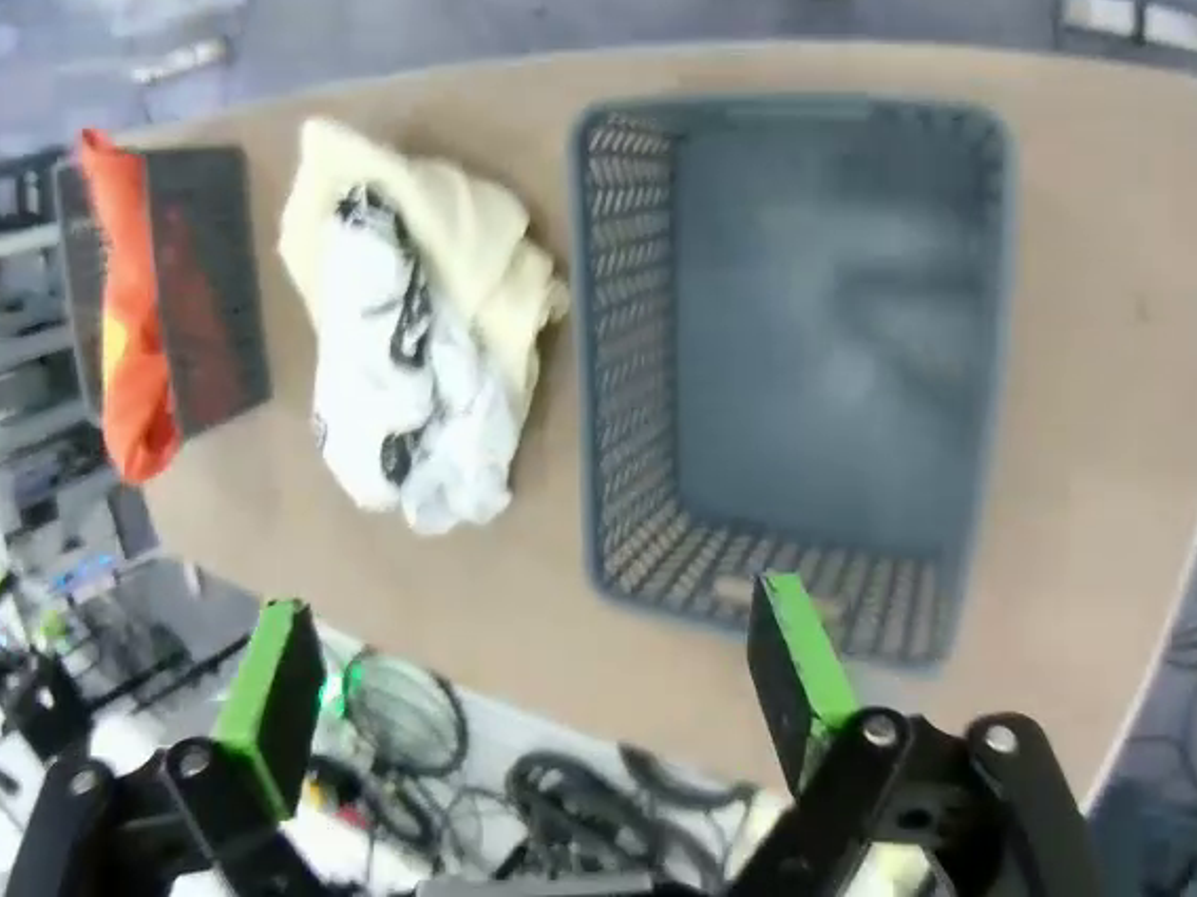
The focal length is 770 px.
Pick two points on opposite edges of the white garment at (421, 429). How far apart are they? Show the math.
Physical span ≈ 23.8 cm
Edges: (324, 281), (481, 521)
Span in the image = √((481 - 324)² + (521 - 281)²) = 287 px
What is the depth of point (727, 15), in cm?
123.2
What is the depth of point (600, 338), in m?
0.43
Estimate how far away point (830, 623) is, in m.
0.42
